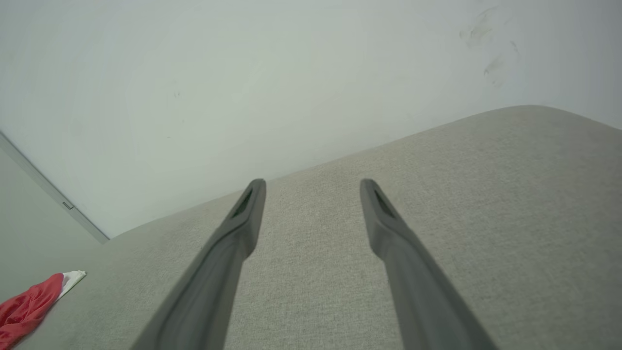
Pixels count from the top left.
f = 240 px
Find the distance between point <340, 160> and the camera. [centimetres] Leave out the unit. 46
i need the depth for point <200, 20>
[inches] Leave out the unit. 21
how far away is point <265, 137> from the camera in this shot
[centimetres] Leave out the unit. 66
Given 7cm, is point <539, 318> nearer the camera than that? Nope
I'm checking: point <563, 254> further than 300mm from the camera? Nope
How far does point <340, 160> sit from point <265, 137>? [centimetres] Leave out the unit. 28
